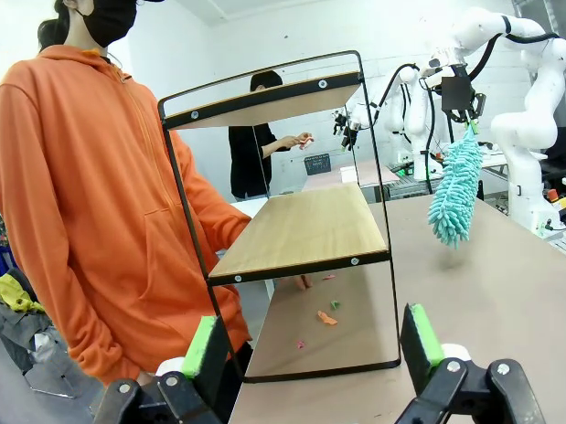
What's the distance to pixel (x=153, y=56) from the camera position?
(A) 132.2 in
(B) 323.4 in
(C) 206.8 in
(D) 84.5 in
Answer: D
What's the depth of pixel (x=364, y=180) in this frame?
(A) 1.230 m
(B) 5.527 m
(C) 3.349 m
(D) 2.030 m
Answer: D
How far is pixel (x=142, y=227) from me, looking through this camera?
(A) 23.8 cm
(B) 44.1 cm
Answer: B
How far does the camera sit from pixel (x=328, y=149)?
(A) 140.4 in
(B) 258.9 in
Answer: A
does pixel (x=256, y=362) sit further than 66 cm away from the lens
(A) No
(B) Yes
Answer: A
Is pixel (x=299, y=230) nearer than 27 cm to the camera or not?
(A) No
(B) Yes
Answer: A
